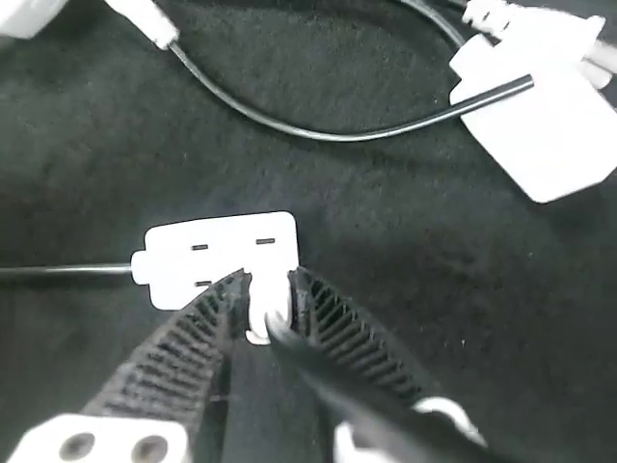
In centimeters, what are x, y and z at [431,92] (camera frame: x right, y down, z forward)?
(3.9, -4.9, 15.2)

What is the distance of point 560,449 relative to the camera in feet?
0.508

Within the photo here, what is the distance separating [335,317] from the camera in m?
0.114

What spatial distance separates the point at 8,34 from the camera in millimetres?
152

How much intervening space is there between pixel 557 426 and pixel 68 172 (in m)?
0.197

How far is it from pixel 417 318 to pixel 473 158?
60 mm

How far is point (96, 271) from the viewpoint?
15.9cm

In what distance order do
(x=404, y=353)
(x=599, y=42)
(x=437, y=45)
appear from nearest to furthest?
(x=404, y=353) → (x=599, y=42) → (x=437, y=45)

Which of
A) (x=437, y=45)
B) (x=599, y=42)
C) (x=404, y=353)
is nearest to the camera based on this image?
(x=404, y=353)

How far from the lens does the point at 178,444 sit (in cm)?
7.3

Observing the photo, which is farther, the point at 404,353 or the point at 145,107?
the point at 145,107

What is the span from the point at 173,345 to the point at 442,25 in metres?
0.129

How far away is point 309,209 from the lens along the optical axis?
6.11 inches

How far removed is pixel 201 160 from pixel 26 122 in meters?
0.065

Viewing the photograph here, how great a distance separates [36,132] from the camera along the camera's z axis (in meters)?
0.158

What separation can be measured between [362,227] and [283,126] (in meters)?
0.045

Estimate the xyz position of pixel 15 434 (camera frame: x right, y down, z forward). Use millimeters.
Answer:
(-115, 77, 163)

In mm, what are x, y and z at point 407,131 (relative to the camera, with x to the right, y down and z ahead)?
(29, -33, 143)

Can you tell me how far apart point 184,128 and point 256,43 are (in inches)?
1.55

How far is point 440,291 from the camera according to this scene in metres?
0.154

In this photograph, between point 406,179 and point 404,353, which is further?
point 406,179

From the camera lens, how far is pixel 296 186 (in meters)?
0.155

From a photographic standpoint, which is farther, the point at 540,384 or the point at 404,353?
the point at 540,384
